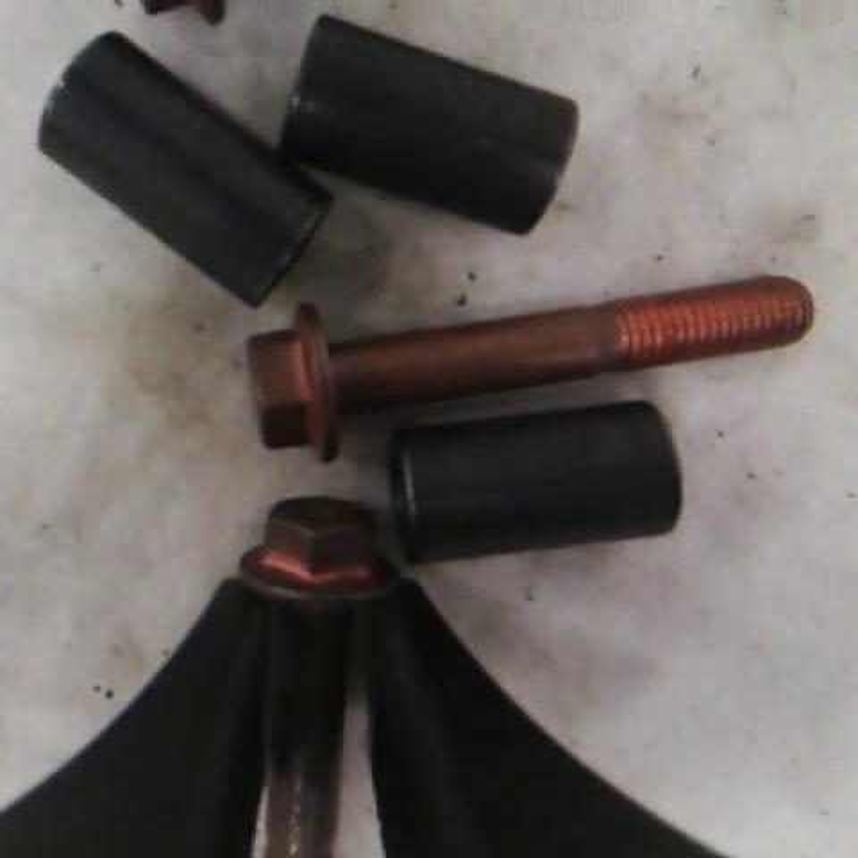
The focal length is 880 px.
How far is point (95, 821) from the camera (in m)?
0.063
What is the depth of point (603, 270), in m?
0.121
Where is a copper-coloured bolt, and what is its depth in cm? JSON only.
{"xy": [317, 546], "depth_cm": 10.7}
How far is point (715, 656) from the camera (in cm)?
12.5
